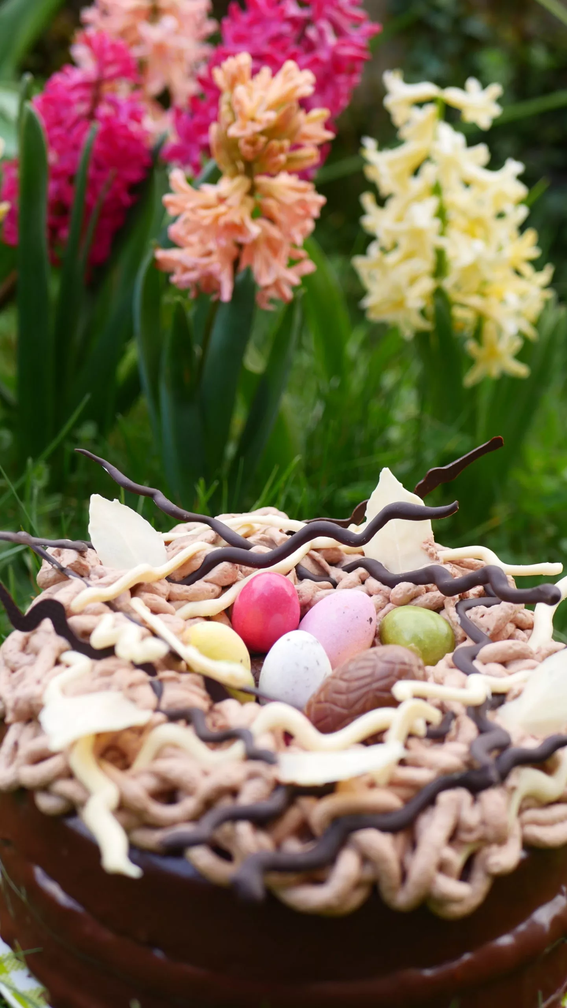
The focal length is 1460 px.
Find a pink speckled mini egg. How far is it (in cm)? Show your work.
Location: (342, 624)
Edge pixels: (323, 647), (366, 595)
Size in the image = sqrt((366 - 323)^2 + (647 - 595)^2) = 67 px
Real size: about 2.3 cm
Depth = focal length * real size / size in the image = 1460 * 2.3 / 67 = 50.1 cm
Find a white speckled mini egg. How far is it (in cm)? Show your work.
Location: (294, 668)
Edge pixels: (276, 699), (312, 636)
Size in the image = sqrt((312 - 276)^2 + (699 - 636)^2) = 73 px
Real size: about 2.4 cm
Depth = focal length * real size / size in the image = 1460 * 2.4 / 73 = 48.0 cm
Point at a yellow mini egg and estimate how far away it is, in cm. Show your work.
Location: (222, 648)
Edge pixels: (198, 623), (254, 701)
Size in the image = sqrt((254 - 198)^2 + (701 - 623)^2) = 96 px
Real size: about 3.2 cm
Depth = focal length * real size / size in the image = 1460 * 3.2 / 96 = 48.7 cm
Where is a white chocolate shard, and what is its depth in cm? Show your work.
Location: (337, 764)
Edge pixels: (277, 773), (404, 753)
Size in the image = sqrt((404 - 277)^2 + (773 - 753)^2) = 129 px
Real size: about 3.6 cm
Depth = focal length * real size / size in the image = 1460 * 3.6 / 129 = 40.7 cm
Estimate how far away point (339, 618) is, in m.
0.501
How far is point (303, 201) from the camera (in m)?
0.670
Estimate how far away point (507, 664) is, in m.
0.477
